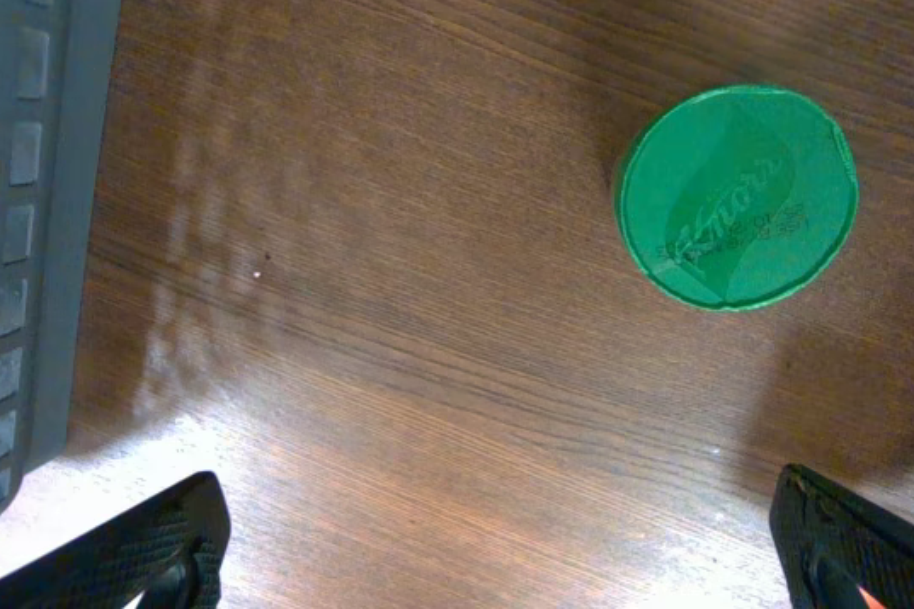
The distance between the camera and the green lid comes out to 157 mm.
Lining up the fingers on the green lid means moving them 66 mm right and 35 mm up.
